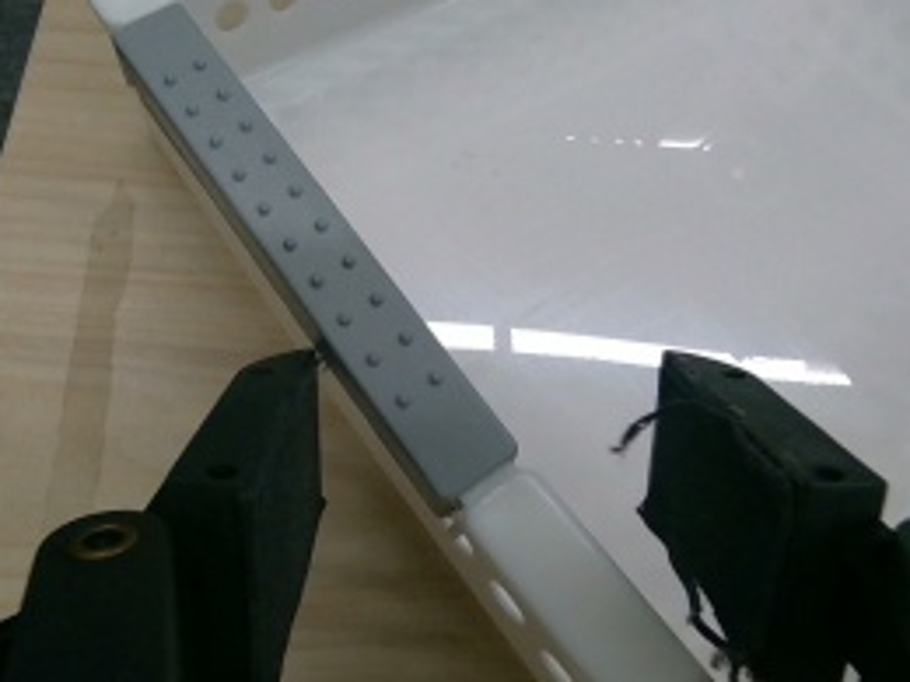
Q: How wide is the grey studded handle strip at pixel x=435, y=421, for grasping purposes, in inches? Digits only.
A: 0.5
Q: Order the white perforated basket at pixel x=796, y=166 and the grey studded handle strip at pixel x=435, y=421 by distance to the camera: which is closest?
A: grey studded handle strip
